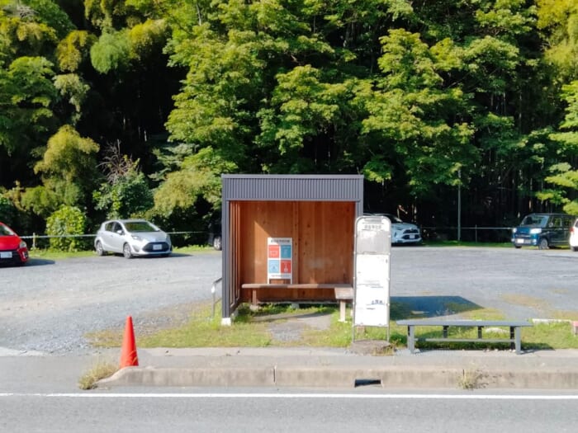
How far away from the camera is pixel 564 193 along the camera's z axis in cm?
3297

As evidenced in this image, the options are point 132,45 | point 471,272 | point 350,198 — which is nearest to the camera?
point 350,198

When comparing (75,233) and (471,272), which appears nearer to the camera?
(471,272)

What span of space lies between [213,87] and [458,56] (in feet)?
39.9

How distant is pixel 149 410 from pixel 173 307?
6.33 meters

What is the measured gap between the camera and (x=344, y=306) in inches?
440

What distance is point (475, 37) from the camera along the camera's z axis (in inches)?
1252

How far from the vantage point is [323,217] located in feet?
41.7

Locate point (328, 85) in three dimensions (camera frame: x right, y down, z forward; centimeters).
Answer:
(180, -603, 2822)

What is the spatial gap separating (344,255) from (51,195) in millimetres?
21004

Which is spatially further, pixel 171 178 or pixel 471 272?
pixel 171 178

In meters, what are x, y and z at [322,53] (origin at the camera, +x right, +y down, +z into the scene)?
(1.66, -8.10, 30.41)

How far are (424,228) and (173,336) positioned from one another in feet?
93.6

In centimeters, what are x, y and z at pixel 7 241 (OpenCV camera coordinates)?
(-944, 83, 2062)

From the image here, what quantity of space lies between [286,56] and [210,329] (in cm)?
2253

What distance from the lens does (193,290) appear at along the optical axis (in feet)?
49.0

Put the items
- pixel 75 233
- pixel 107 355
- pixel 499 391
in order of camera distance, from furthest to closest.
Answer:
pixel 75 233, pixel 107 355, pixel 499 391

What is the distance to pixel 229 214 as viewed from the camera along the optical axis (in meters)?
11.0

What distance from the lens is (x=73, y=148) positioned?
29.6 m

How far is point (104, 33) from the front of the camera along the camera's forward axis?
32500 millimetres

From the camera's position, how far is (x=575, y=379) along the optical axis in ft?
24.5

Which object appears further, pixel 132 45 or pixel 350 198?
pixel 132 45

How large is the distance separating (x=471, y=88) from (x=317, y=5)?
9.79 metres
